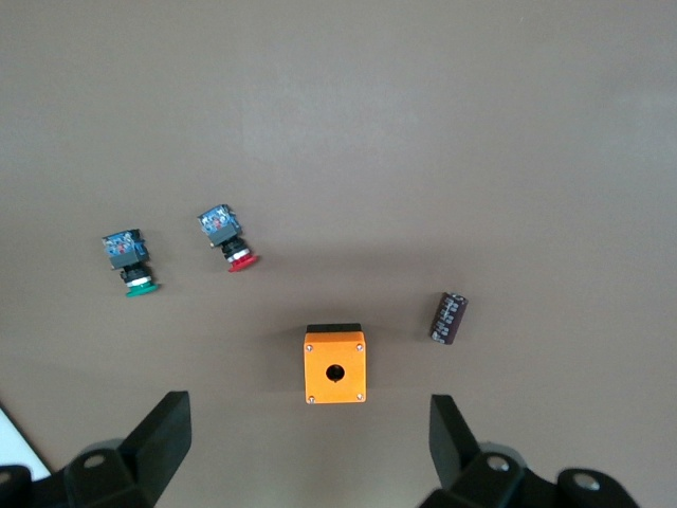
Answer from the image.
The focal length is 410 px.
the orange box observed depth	19 in
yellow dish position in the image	Yellow dish not visible
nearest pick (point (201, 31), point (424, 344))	Point (201, 31)
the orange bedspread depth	Not visible
